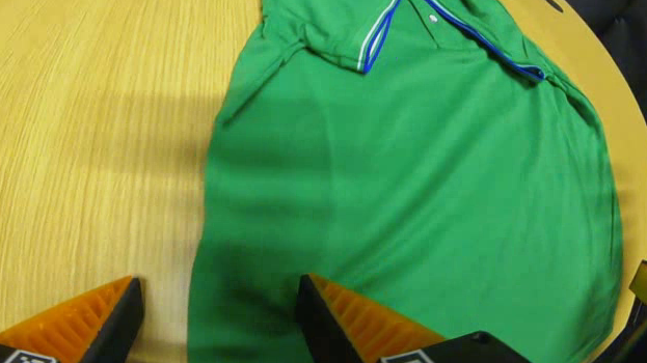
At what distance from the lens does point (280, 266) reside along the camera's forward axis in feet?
0.488

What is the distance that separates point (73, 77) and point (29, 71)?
43 mm

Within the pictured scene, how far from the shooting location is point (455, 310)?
0.529 feet

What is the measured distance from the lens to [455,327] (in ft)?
0.515

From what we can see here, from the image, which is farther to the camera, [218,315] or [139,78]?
[139,78]

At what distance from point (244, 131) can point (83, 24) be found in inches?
6.71

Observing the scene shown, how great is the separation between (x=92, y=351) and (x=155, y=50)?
0.199 meters

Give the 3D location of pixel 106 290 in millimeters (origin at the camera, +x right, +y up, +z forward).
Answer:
(-84, -54, 108)

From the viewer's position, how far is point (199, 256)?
14.0 centimetres

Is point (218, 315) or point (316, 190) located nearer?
point (218, 315)

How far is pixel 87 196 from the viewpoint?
5.33 inches

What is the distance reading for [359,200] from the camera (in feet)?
0.560

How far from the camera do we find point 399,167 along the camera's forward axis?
18.4 cm

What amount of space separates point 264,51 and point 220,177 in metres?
0.101

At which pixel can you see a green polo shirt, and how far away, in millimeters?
(396, 190), 178 millimeters

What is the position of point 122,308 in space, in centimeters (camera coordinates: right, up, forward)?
(-7.2, -5.8, 10.1)

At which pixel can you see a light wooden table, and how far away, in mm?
(11, 138), 131 mm

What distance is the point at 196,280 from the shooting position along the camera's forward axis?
0.135 meters

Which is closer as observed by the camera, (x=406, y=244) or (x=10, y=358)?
(x=10, y=358)
